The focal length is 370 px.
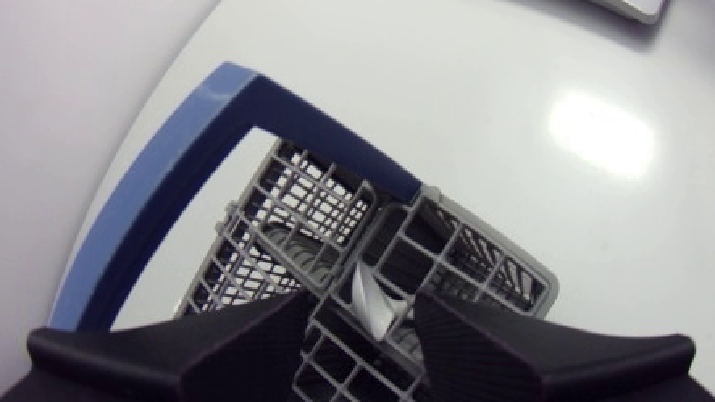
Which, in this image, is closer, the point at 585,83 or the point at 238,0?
the point at 585,83

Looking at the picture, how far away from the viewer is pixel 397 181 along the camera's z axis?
124 mm

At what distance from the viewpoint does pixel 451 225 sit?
0.141 metres

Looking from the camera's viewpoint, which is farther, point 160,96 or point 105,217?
point 160,96

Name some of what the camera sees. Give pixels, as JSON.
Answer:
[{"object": "basket", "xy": [297, 207]}]

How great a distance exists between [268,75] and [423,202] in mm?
333

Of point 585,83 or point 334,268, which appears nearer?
point 334,268

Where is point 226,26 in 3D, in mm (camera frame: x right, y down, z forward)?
(-206, -274, 503)

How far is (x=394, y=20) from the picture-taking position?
0.343 metres

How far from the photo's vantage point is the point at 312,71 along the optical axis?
0.371m

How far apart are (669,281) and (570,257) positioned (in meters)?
0.075

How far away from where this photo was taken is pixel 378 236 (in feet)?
0.469

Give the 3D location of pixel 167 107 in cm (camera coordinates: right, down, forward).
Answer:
(-29.9, -14.7, 50.7)

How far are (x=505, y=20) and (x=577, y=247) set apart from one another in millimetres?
209

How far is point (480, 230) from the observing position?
125 mm

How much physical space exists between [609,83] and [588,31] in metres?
0.056

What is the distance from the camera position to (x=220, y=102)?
6.7cm

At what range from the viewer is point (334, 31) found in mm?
378
